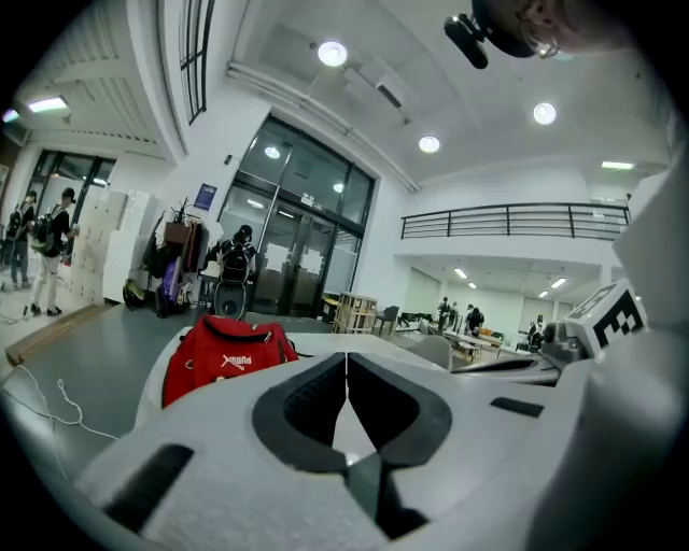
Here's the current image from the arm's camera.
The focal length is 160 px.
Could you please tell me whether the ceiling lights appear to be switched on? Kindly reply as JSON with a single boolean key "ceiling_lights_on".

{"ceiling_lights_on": true}

What's the z-distance of the surface at x=355, y=337 from the camera? Answer in a sentence.

The camera is separated from the surface at x=355, y=337 by 1.02 meters.

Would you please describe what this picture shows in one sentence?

A wide-angle view past a gripper's dark jaws shows a large indoor room with a bag on a pale surface, several people in the background, glass doors and an upper level with a railing.

Relative to the camera, is the red backpack at pixel x=221, y=354 farther off than the surface at x=327, y=170?

No

Compute the depth of the surface at x=405, y=306 in camera coordinates. Answer in a sentence.

The surface at x=405, y=306 appears at a camera distance of 5.60 meters.

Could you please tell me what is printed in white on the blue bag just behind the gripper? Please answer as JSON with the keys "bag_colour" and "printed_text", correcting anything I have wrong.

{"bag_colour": "red, not blue", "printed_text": "PUMA"}

